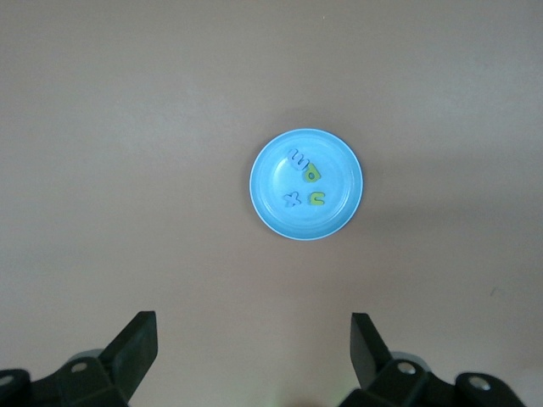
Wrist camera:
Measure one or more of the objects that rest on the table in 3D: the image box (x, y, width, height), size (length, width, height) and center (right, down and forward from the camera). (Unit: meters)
1. blue plate: [249, 129, 114, 111]; [0.195, 0.193, 0.020]; [0.062, -0.033, 0.598] m

